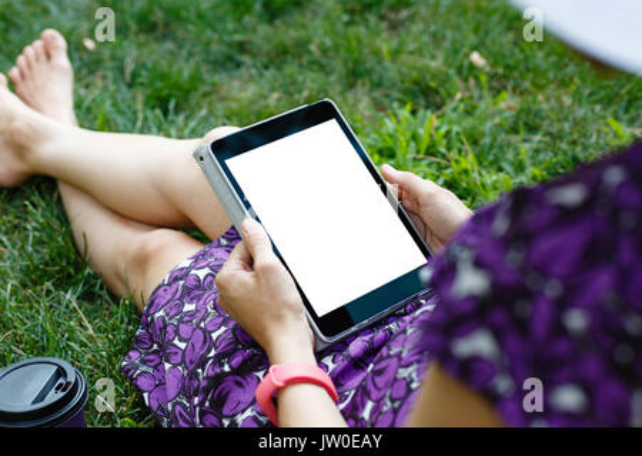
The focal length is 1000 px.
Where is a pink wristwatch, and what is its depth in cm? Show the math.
Location: (287, 379)
Opposite edges: (256, 396), (324, 372)
Size in pixels = sqrt((324 - 256)^2 + (396 - 372)^2) = 72 px
True size ≈ 5.2 cm
Depth = focal length * true size / size in pixels = 1000 * 5.2 / 72 = 72.2 cm
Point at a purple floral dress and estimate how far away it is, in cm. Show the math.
Location: (234, 366)
Opposite edges: (134, 341), (423, 372)
Size in pixels = sqrt((423 - 134)^2 + (372 - 341)^2) = 291 px
True size ≈ 23.2 cm
Depth = focal length * true size / size in pixels = 1000 * 23.2 / 291 = 79.7 cm
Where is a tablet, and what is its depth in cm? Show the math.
Location: (323, 214)
Opposite edges: (251, 126), (397, 308)
Size in pixels = sqrt((397 - 251)^2 + (308 - 126)^2) = 233 px
True size ≈ 19.5 cm
Depth = focal length * true size / size in pixels = 1000 * 19.5 / 233 = 83.7 cm
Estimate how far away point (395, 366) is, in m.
0.73
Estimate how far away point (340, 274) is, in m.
0.82
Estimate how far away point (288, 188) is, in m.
0.84
